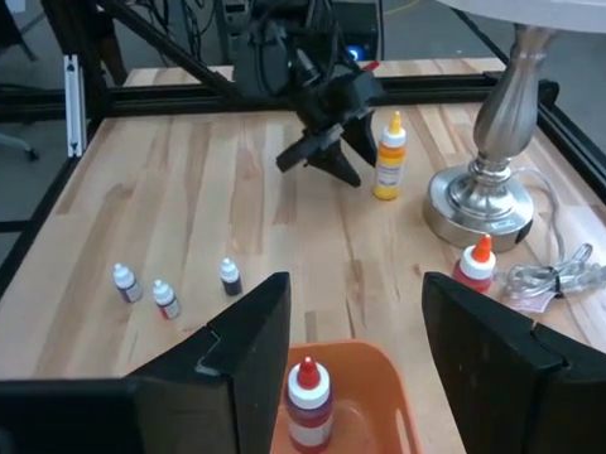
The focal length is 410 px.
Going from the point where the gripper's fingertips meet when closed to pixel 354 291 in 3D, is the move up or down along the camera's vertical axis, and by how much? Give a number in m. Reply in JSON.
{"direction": "down", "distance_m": 0.051}

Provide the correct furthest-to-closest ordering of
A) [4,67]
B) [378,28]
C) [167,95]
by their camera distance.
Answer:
[4,67]
[378,28]
[167,95]

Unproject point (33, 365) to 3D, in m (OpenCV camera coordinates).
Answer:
(-0.249, 0.128, 0.392)

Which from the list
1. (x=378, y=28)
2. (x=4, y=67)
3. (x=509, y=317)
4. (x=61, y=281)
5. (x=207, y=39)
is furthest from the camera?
(x=4, y=67)

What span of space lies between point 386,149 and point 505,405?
1.442 ft

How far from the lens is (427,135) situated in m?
0.64

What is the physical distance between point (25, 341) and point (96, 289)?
0.251ft

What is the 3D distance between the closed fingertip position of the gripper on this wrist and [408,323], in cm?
32.1

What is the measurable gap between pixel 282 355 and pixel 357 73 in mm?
434

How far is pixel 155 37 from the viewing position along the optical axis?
61.4cm

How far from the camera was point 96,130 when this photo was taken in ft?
2.23

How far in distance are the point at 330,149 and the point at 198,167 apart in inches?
8.30

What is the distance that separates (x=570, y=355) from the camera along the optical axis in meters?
0.06

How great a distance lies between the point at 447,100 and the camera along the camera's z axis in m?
0.71

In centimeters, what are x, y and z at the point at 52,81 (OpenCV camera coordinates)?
(-152.2, -88.9, 256.7)

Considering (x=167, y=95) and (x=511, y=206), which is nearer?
(x=511, y=206)

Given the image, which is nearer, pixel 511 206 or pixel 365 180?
pixel 511 206

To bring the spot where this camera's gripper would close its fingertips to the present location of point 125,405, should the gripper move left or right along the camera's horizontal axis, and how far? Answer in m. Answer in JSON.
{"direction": "left", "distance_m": 0.032}

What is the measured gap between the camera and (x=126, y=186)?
0.57 metres

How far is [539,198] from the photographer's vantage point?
0.53m

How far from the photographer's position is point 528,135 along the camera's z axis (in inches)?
15.69

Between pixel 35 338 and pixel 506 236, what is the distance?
1.639 feet

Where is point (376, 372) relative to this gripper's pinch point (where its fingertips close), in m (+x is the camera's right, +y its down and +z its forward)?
(0.040, 0.093, 0.201)

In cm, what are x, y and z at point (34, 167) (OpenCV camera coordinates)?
(-129.3, -29.0, 204.6)

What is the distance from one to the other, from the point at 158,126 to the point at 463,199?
1.613ft

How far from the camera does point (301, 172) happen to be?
58.8 cm

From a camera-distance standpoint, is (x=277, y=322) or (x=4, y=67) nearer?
(x=277, y=322)
